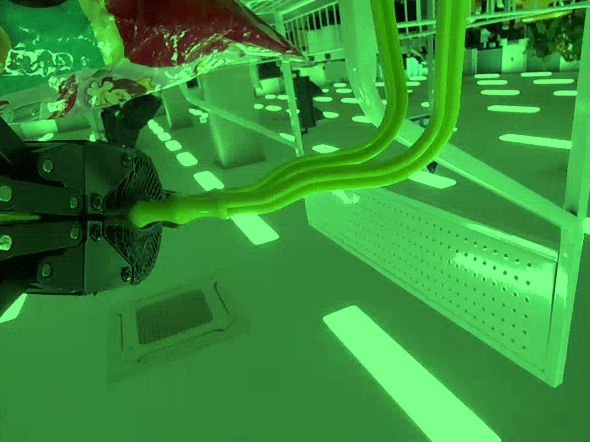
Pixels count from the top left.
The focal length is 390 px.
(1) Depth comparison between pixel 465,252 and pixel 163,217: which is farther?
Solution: pixel 465,252
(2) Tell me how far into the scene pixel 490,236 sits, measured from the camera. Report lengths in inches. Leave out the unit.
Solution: 19.5
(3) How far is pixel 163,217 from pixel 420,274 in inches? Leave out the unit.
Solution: 23.5
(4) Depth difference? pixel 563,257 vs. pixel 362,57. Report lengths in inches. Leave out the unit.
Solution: 6.1
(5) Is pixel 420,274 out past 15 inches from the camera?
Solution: yes
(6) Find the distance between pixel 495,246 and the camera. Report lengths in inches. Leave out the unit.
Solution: 19.3
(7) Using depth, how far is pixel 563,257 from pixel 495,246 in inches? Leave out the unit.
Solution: 3.3
